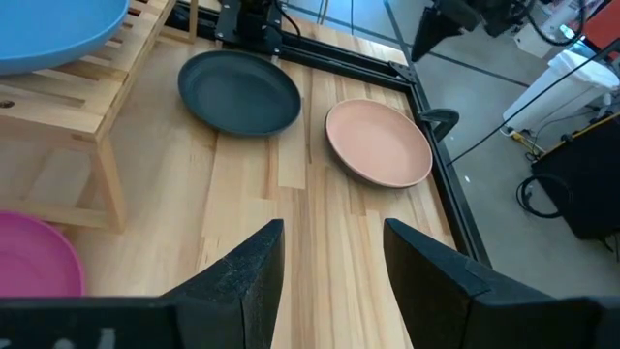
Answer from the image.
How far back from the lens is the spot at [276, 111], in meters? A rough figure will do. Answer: 0.53 m
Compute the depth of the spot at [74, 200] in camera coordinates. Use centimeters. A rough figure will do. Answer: 35 cm
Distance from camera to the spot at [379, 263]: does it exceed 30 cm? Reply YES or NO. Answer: YES
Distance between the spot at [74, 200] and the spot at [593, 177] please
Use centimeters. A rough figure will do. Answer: 259 cm
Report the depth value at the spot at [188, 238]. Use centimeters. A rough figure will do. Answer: 37 cm
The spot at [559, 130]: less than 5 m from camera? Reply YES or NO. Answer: YES
